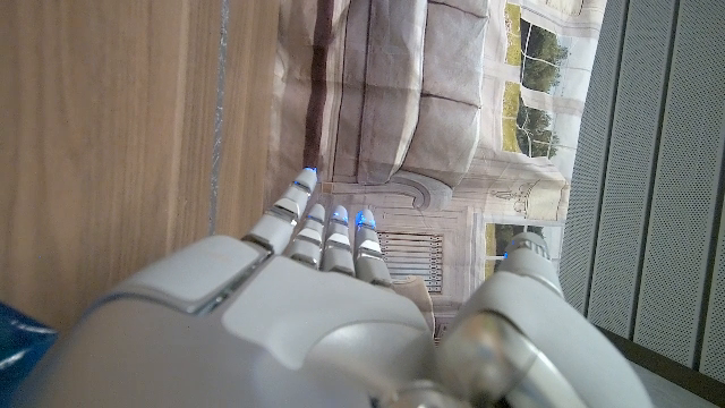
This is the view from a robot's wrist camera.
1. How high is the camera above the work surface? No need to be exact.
approximately 127 mm
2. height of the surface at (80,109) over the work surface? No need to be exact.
approximately 0 mm
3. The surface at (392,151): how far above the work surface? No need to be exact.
approximately 259 mm
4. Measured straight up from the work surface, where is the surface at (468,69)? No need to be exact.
approximately 414 mm
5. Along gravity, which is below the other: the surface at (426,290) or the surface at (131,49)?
the surface at (131,49)
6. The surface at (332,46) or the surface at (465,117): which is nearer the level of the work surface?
the surface at (332,46)
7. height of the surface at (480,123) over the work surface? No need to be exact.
approximately 449 mm
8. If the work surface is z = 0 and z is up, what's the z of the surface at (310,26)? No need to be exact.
approximately 65 mm
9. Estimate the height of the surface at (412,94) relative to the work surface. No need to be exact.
approximately 286 mm
